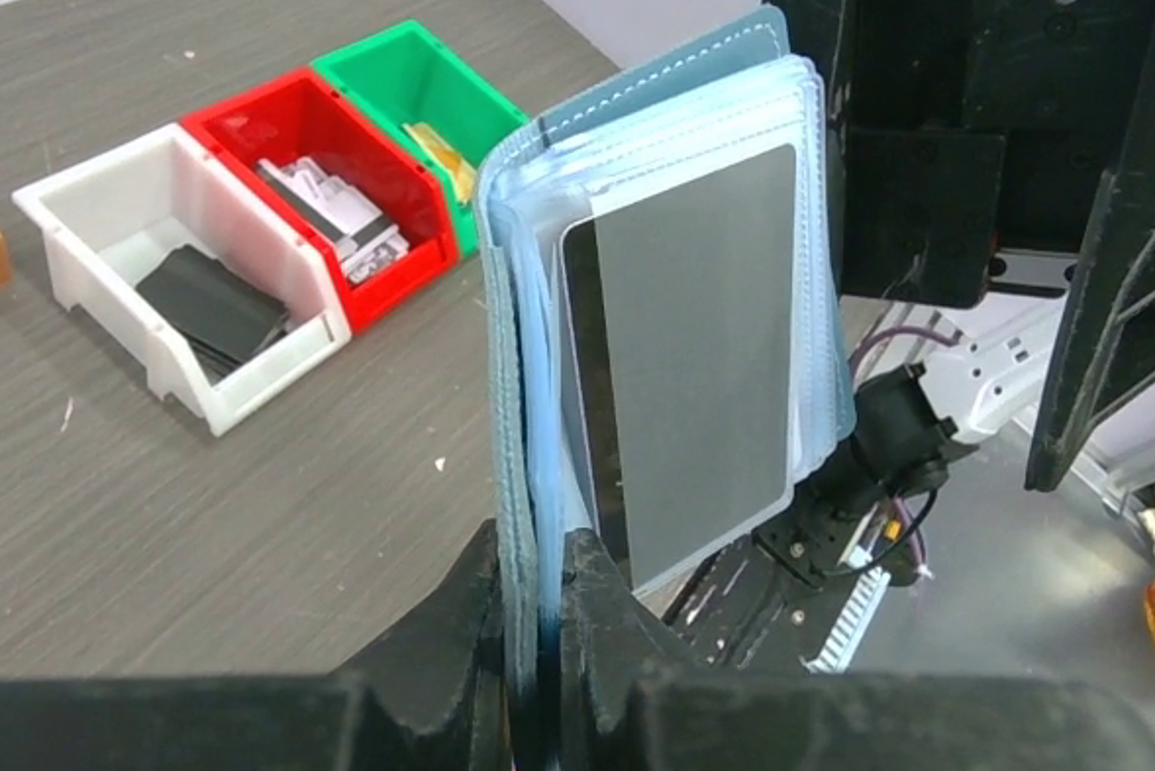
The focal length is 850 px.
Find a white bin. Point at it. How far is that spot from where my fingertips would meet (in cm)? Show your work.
Where the fingertips would meet: pixel (530, 536), depth ≈ 14.9 cm
White bin: pixel (150, 199), depth ≈ 58.9 cm
Forward = object depth - fingertip depth = 58.9 - 14.9 = 44.0 cm
Right of the fingertips ≈ -27.3 cm
Down from the fingertips ≈ -18.3 cm
Straight-line distance = sqrt(forward^2 + right^2 + down^2) = sqrt(44.0^2 + (-27.3)^2 + (-18.3)^2) = 54.9 cm
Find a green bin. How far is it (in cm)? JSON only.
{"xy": [402, 77], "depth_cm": 72.2}
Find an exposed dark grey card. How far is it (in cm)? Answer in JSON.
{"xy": [681, 261], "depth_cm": 15.1}
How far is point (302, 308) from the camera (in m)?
0.59
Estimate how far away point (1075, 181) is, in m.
0.21
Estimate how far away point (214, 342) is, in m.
0.56
